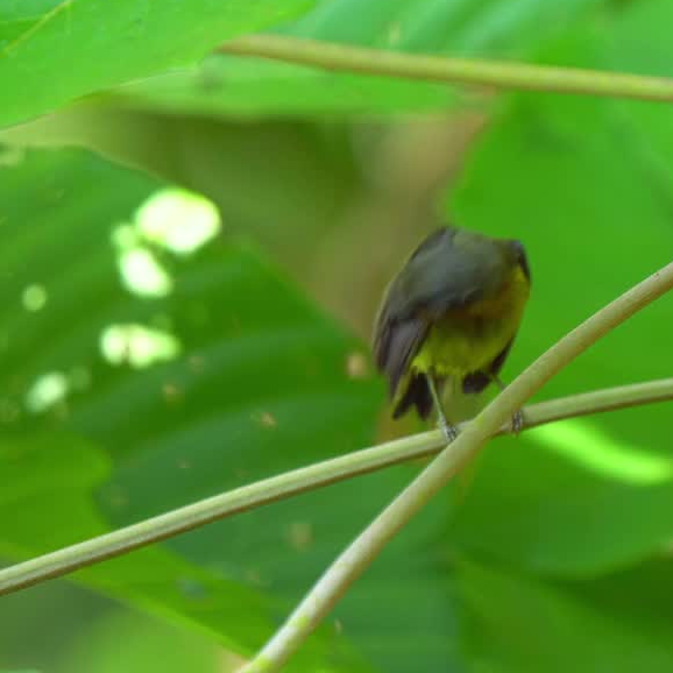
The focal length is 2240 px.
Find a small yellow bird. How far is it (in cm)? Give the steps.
Location: (450, 320)
Opposite edges: (398, 417), (490, 238)
Size in the image = √((490 − 398)² + (417 − 238)²) = 201 px
Actual size ≈ 8.9 cm
Depth = focal length × actual size ÷ size in the image = 2240 × 8.9 ÷ 201 = 99.2 cm
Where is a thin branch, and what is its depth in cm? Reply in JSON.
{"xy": [596, 83], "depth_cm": 89.3}
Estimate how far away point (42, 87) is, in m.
0.731
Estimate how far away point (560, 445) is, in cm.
130.6
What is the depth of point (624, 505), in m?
1.283
